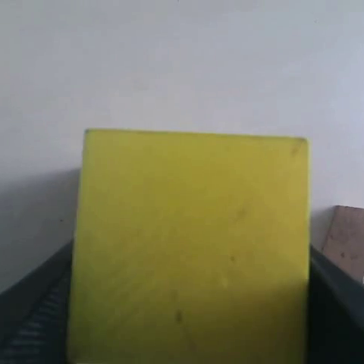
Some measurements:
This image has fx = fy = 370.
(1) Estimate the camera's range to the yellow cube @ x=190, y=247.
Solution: roughly 8.4 cm
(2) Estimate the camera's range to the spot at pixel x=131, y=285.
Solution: roughly 8.3 cm
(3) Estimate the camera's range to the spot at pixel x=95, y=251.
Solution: roughly 8.4 cm
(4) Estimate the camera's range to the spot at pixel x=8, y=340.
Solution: roughly 6.3 cm
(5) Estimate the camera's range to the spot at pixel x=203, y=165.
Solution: roughly 8.6 cm
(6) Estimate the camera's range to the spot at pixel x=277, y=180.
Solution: roughly 8.7 cm
